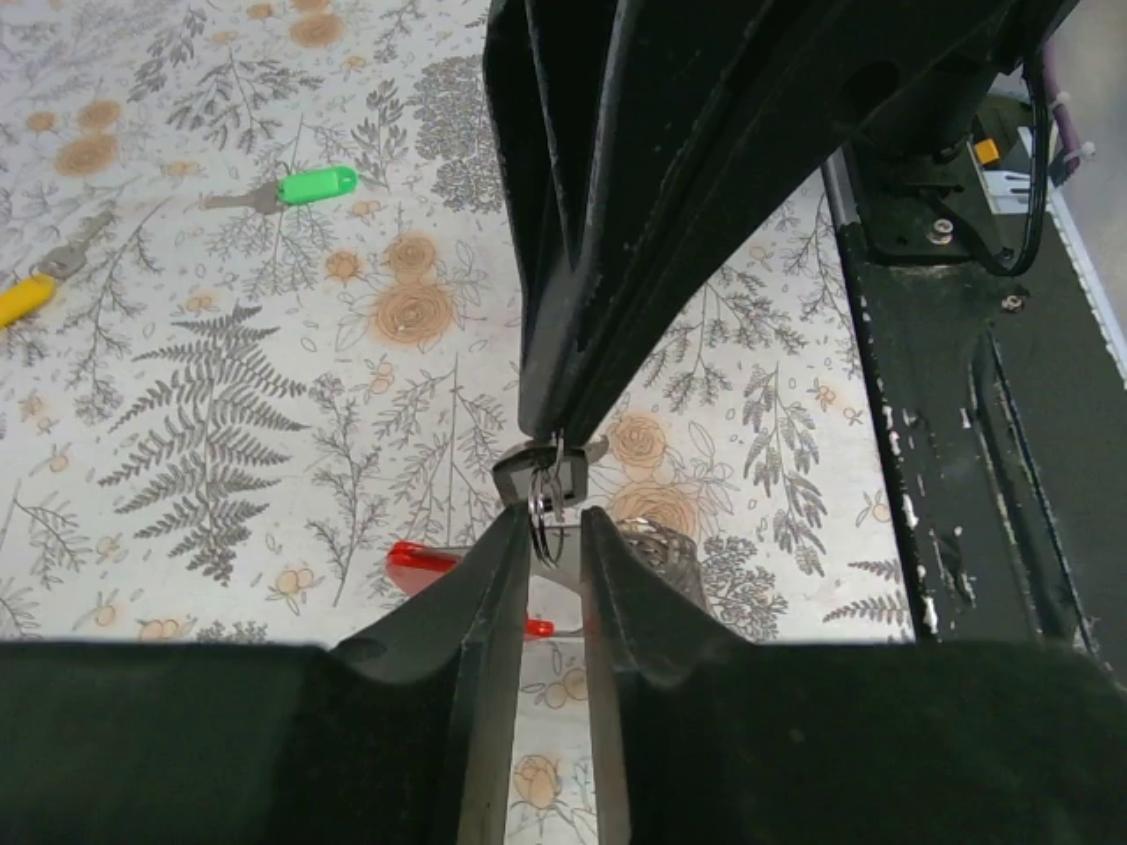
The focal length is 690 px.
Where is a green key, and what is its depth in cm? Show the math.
Position in the image: (326, 183)
Edge pixels: (279, 193), (357, 177)
Apparent size = √((357 − 279)² + (193 − 177)²) = 80 px
True size ≈ 4.7 cm
Depth = focal length × true size ÷ apparent size = 690 × 4.7 ÷ 80 = 40.5 cm
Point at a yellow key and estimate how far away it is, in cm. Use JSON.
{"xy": [29, 291], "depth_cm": 37.6}
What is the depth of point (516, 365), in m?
0.35
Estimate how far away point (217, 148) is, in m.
0.44
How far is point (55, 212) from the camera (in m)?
0.41
